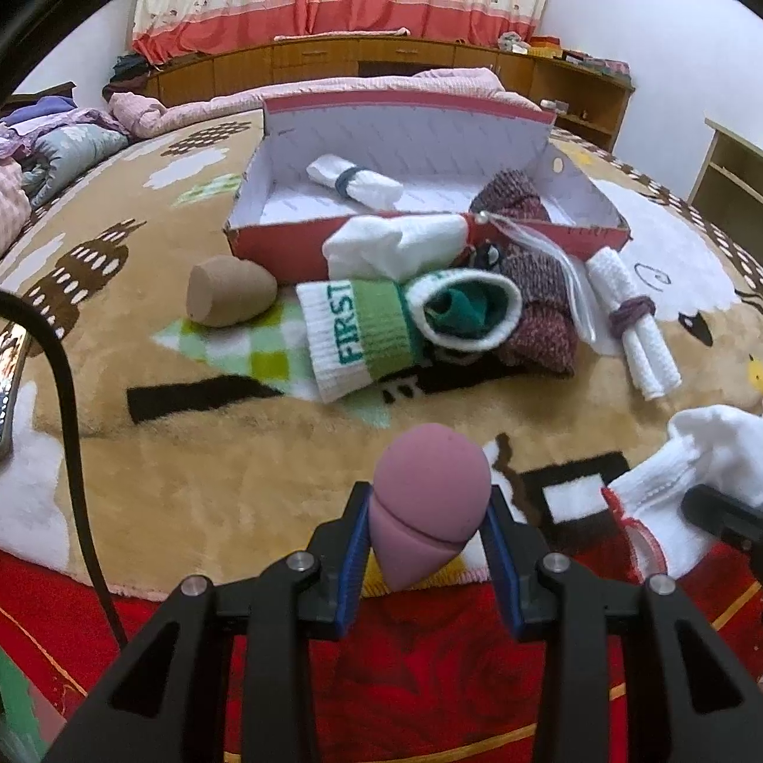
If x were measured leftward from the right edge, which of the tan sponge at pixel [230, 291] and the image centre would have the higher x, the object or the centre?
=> The object.
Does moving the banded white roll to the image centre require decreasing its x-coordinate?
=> Yes.
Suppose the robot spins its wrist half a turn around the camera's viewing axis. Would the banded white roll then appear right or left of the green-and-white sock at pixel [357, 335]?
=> Left.
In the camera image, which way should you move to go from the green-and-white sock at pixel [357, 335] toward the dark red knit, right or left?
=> Right.
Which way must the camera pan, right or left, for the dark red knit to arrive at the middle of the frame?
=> Right.
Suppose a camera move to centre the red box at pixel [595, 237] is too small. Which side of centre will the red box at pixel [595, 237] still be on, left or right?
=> Right.
